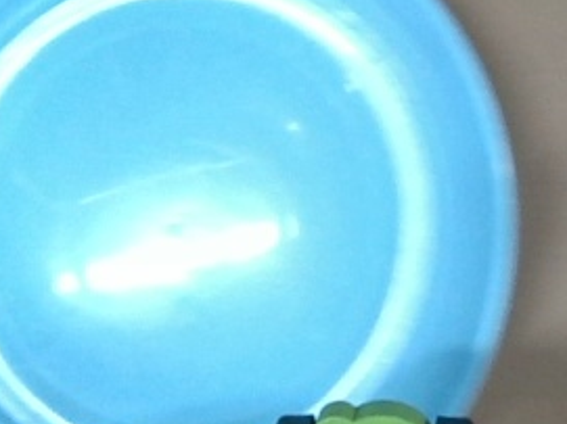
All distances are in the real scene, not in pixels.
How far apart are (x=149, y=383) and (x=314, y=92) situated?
9.9 centimetres

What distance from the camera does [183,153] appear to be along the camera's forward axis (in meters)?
0.252

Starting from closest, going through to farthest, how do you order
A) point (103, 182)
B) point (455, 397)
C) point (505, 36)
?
point (455, 397)
point (505, 36)
point (103, 182)

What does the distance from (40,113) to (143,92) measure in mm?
32

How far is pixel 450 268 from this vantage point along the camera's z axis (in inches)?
8.66

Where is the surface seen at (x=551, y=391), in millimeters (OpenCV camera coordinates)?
(78, 53, 229)

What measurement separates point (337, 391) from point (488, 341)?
50mm

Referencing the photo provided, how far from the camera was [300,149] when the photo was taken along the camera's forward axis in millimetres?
243

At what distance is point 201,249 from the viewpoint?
250mm

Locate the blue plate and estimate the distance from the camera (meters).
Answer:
(166, 201), 0.253 meters

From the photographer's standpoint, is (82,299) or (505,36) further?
(82,299)

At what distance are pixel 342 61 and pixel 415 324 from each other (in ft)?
0.259

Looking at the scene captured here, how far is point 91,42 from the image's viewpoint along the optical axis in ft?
0.845

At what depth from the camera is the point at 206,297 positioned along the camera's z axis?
0.249m

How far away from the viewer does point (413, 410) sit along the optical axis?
15.3 centimetres

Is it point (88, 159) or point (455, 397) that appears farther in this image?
point (88, 159)

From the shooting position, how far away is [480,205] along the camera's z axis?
0.214 m

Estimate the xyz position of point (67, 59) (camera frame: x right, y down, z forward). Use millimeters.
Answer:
(-64, -47, 259)
